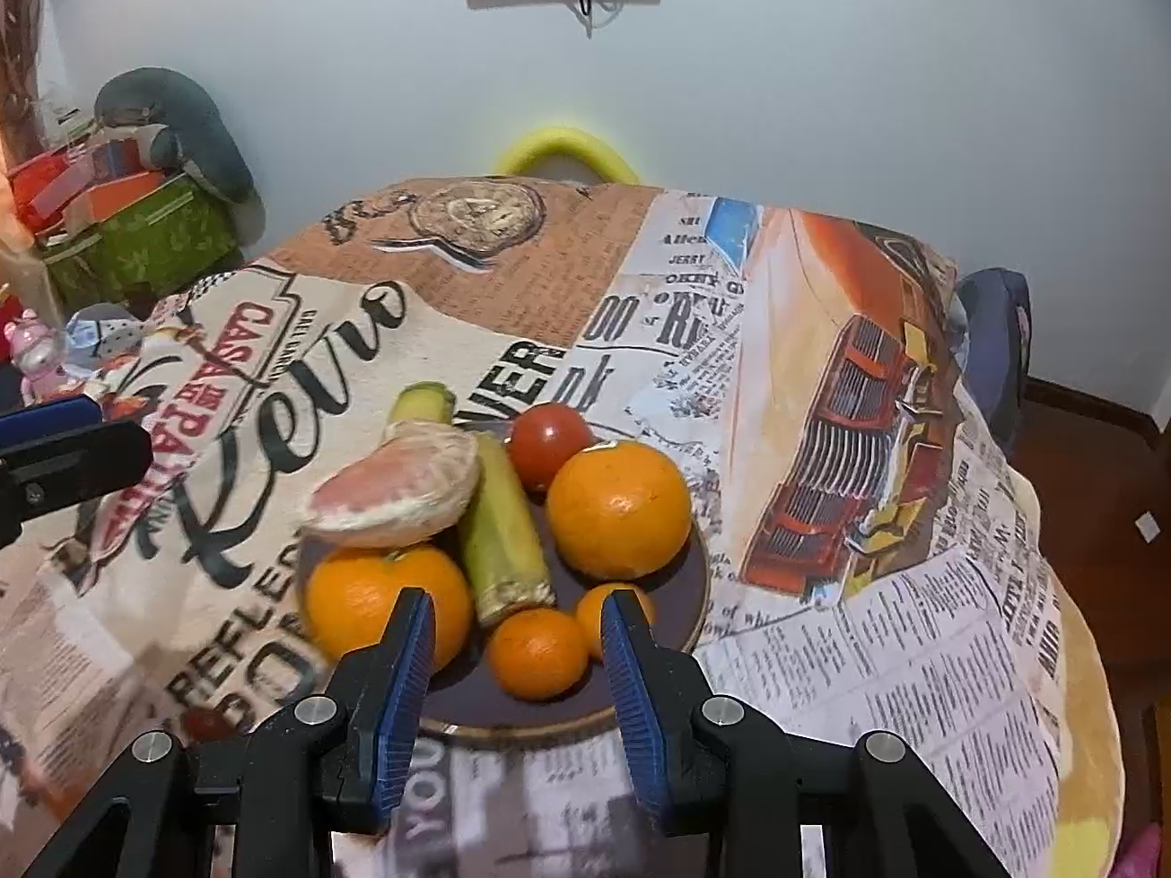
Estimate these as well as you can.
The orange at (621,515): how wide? Maybe 6 centimetres.
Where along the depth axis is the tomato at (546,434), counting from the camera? It's 28 centimetres away.
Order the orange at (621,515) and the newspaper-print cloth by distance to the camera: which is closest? The orange, I think.
